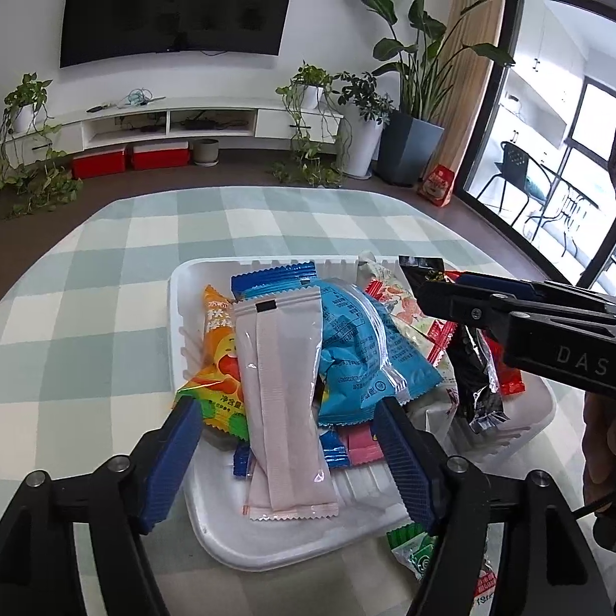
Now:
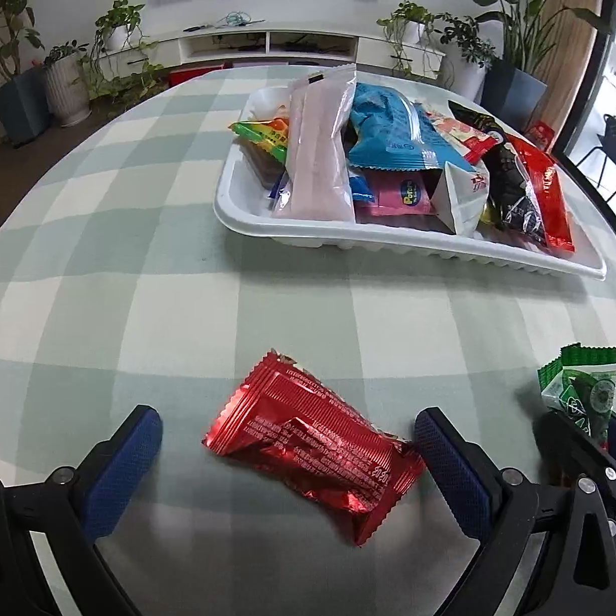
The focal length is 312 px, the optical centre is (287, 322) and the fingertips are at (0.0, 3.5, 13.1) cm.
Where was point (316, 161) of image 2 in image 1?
[291, 454]
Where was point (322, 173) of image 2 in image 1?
[300, 468]
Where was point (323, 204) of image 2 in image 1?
[306, 500]
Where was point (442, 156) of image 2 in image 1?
[411, 376]
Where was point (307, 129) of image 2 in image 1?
[271, 406]
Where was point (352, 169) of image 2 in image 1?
[322, 428]
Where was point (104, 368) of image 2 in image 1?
out of view
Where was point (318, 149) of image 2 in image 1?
[290, 438]
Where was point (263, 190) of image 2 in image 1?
[223, 456]
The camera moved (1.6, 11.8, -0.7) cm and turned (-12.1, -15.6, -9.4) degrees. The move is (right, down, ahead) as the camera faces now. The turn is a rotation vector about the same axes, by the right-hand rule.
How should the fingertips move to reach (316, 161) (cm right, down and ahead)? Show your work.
Same point in image 1: (291, 454)
Lens distortion: too large to triangulate
Depth by eye ≈ 14.9 cm
Right of the camera ≈ 1.5 cm
Down from the camera ≈ -8.6 cm
From the fingertips = (right, down, depth) - fingertips = (1.5, -8.6, 14.9) - (0.0, 3.5, 13.1) = (1.5, -12.1, 1.8) cm
Is that point where the fingertips would close? no
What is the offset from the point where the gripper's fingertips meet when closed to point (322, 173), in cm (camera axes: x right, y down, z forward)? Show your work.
Same point in image 1: (300, 468)
Lens distortion: too large to triangulate
Depth by eye ≈ 14.8 cm
Right of the camera ≈ 1.8 cm
Down from the camera ≈ -7.8 cm
From the fingertips = (right, down, depth) - fingertips = (1.8, -7.8, 14.8) - (0.0, 3.5, 13.1) = (1.8, -11.3, 1.7) cm
Is that point where the fingertips would close? no
